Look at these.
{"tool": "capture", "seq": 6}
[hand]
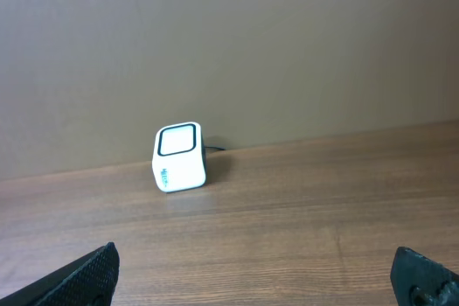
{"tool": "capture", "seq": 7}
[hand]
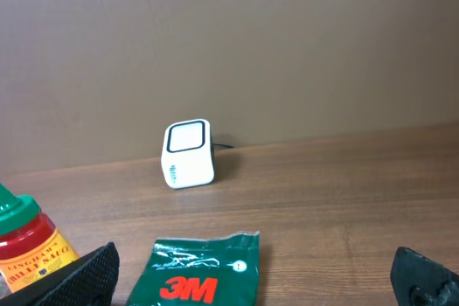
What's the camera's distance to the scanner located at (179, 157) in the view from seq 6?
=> 49.9 cm
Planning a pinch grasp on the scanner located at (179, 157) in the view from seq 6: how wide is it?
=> 9.4 cm
